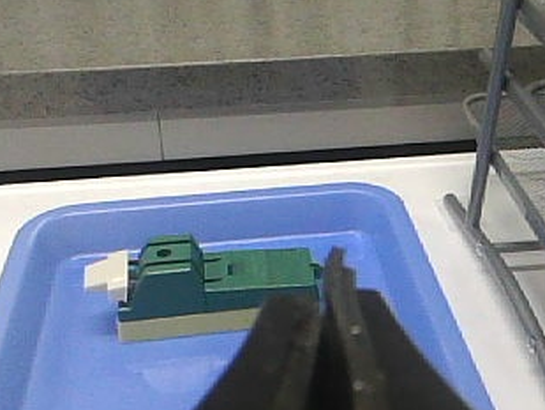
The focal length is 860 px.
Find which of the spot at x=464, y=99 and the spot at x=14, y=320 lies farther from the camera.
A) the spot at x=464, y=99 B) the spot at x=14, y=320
A
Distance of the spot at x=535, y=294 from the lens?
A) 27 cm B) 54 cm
B
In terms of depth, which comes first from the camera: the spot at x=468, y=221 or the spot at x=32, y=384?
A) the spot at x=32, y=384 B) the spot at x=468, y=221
A
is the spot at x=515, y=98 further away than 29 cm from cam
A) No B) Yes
B
